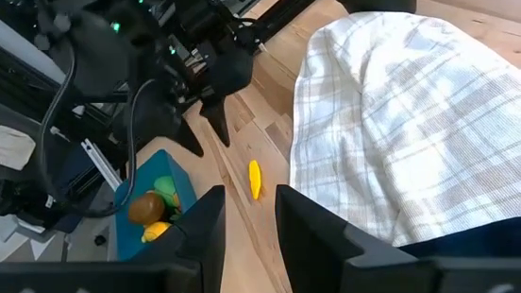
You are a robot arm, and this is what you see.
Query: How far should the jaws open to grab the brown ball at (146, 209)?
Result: My estimate is 0.060 m.
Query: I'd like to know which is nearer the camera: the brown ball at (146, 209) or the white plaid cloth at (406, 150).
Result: The white plaid cloth, I think.
